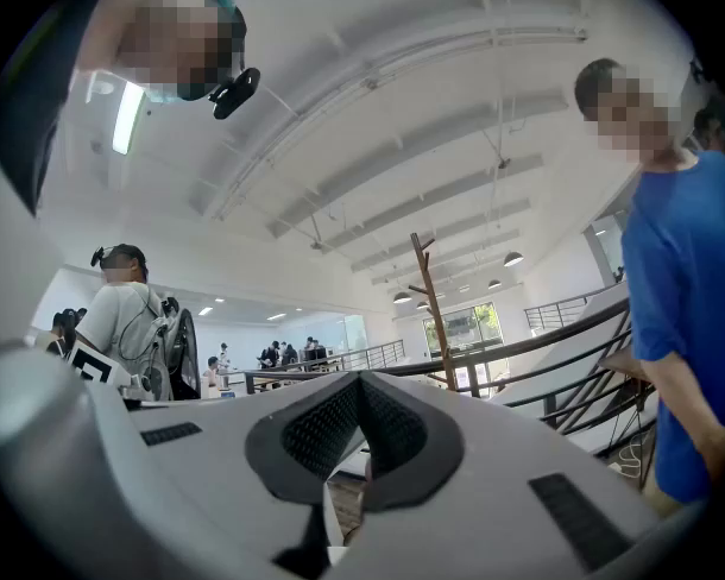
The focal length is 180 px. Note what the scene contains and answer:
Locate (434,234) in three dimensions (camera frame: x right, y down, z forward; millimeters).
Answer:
(1834, -1405, 4330)

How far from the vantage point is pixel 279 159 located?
5.528 feet

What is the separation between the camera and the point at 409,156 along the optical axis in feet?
6.687

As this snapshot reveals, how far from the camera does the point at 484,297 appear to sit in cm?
527.1

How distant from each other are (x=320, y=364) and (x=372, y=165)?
4.160 metres

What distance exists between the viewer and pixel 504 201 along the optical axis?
328.2 cm

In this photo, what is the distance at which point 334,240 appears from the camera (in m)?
4.094

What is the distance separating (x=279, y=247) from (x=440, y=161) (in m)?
3.496

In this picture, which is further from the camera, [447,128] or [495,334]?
[495,334]

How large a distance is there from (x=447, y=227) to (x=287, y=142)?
13.100 feet

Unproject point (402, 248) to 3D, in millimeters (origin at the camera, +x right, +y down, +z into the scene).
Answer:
(1068, -1098, 4717)

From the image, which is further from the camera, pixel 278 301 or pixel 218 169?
pixel 278 301

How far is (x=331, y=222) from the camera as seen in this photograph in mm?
3457

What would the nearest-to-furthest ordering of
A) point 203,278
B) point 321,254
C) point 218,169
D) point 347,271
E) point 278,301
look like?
point 218,169, point 203,278, point 278,301, point 321,254, point 347,271

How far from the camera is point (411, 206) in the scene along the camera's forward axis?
3317mm

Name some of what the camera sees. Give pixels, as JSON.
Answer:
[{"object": "coat rack", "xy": [430, 307]}]

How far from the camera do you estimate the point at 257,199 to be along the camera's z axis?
237.5 cm

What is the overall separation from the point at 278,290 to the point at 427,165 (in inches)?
142.42
